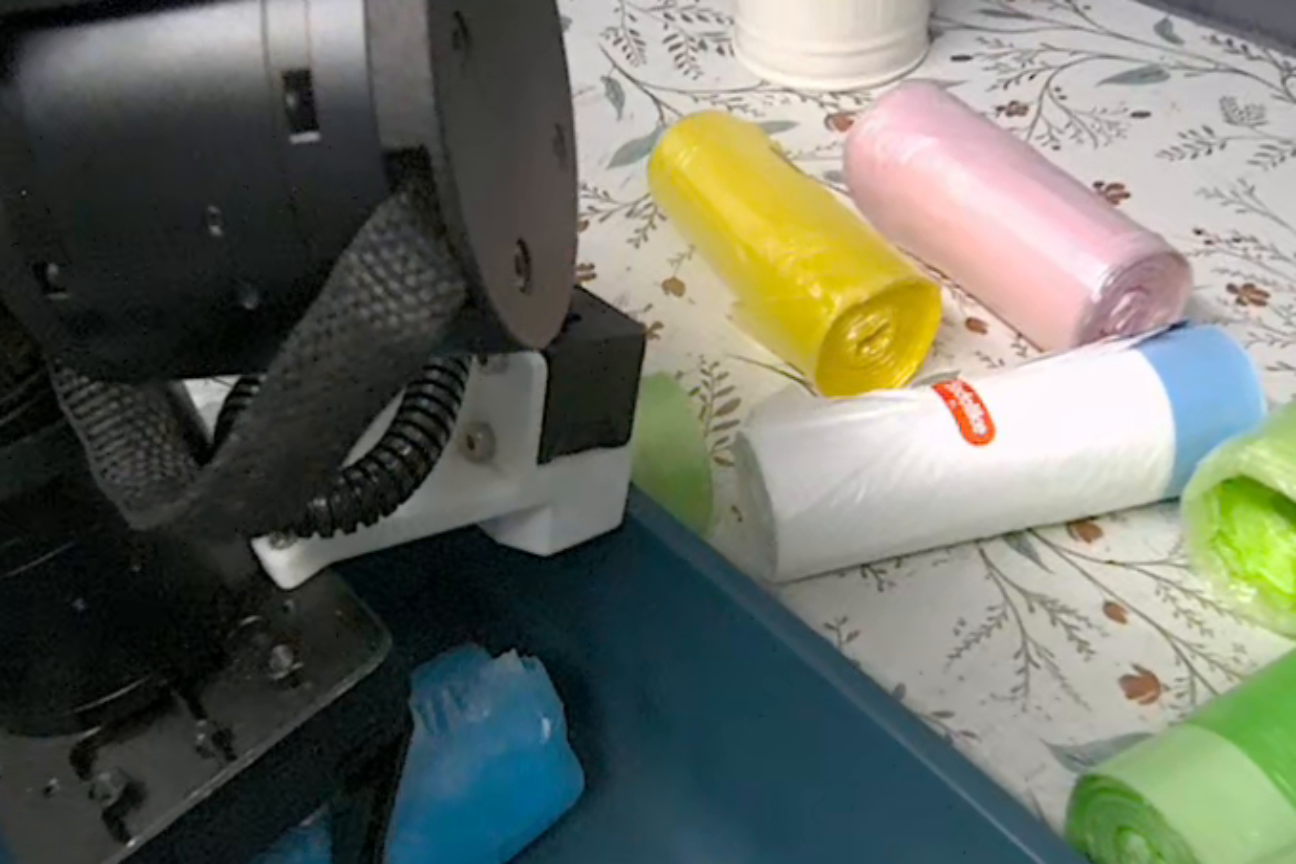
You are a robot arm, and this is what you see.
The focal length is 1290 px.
Prompt: What's the camera depth reading for the white roll @ 950,461? Give it in cm.
Response: 35.5

Prompt: Can u tell how long the white roll @ 950,461 is
Give it in cm.
Response: 15.0

